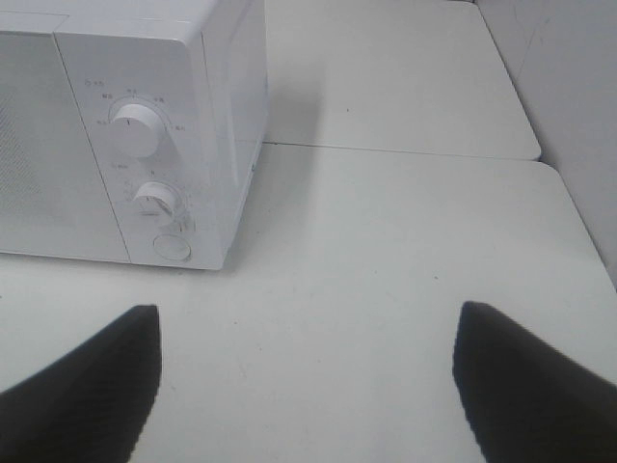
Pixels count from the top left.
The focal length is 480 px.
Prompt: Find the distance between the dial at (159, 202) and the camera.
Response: It's roughly 399 millimetres from the lens.

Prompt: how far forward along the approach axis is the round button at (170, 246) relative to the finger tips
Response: Roughly 321 millimetres.

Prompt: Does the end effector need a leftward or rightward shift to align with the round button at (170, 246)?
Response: Should be left.

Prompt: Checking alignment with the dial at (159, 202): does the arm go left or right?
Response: My answer: left.

